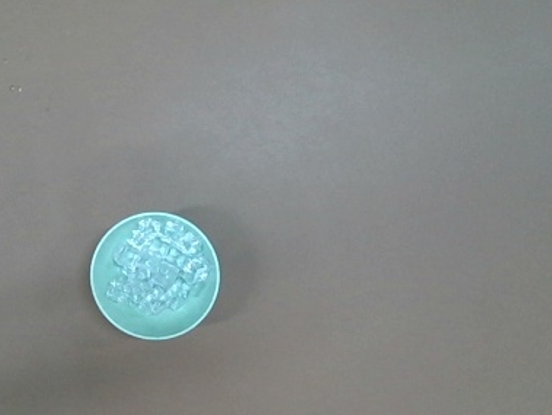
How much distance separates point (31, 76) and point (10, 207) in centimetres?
14.5

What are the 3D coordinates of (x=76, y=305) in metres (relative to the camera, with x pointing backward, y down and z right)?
(-0.610, 0.110, -0.225)

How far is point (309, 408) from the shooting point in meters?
0.65

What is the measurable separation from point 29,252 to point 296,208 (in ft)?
0.99

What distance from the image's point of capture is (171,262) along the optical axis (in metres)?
0.59

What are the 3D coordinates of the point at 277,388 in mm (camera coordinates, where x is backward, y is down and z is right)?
(-641, 209, 1)

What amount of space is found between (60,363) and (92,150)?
244mm

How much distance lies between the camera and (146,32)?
0.61 meters

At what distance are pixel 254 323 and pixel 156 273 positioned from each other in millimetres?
127

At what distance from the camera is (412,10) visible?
643mm

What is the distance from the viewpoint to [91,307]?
0.61 m

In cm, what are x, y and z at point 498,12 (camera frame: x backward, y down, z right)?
(-65.4, -21.1, 24.0)

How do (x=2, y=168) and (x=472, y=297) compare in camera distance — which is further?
(x=472, y=297)

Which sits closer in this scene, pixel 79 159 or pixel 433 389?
pixel 79 159

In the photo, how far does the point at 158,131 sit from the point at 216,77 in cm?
8.6

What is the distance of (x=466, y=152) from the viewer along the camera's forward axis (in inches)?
25.84

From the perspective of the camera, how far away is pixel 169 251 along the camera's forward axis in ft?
1.95

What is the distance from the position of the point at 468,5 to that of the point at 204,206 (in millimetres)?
360

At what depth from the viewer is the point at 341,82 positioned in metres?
0.64

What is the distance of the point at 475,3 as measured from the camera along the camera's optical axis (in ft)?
2.14
